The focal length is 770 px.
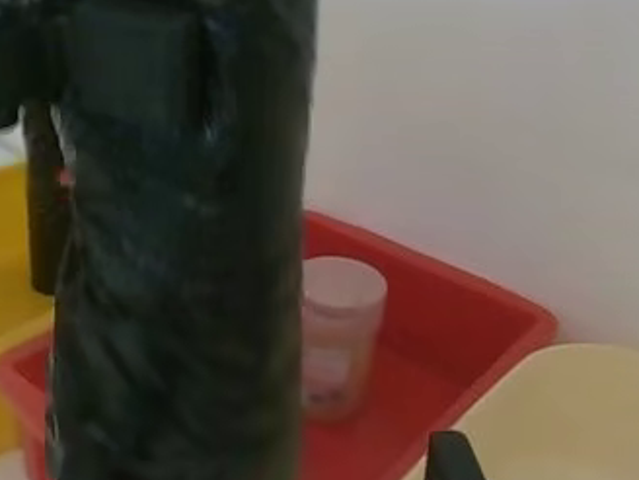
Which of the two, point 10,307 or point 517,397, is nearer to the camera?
point 517,397

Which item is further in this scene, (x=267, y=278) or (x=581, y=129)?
(x=581, y=129)

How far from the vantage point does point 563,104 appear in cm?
38.8

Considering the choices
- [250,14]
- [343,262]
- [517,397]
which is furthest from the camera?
[343,262]

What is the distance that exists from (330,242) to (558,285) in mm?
136

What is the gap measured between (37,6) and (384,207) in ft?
1.180

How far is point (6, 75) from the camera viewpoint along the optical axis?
0.124 m

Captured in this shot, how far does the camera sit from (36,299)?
48.8cm

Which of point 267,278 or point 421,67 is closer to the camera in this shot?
point 267,278

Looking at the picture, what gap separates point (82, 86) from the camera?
0.132 metres

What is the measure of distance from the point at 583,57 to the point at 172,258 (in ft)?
0.984

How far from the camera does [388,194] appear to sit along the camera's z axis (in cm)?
47.0

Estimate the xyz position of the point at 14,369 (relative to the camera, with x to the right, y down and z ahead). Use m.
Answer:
(-0.137, 0.058, 0.329)

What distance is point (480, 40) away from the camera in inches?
15.87

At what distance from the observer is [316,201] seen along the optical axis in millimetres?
505

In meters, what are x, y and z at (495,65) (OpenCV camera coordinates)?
(0.087, -0.087, 0.402)

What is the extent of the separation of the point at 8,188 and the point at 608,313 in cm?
37.9

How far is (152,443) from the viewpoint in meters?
0.146

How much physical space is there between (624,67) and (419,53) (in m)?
0.105

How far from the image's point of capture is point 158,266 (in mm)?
128

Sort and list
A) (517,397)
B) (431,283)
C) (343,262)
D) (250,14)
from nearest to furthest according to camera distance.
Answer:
(250,14) → (517,397) → (343,262) → (431,283)

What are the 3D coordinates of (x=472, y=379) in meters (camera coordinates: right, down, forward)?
(0.088, 0.082, 0.455)

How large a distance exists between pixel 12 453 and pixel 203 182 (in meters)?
0.293
